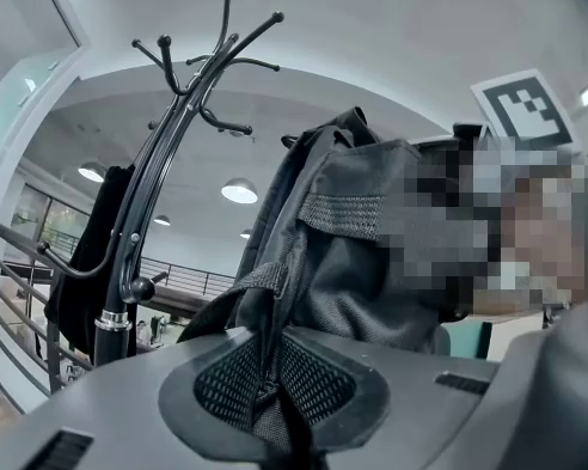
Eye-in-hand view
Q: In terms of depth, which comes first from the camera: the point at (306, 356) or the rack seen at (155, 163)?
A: The point at (306, 356)
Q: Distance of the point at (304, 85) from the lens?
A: ~33.5 in
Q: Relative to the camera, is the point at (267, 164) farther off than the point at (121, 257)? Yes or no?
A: Yes
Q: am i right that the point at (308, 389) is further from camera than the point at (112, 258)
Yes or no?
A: No
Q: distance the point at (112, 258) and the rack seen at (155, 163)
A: ~5.9 in
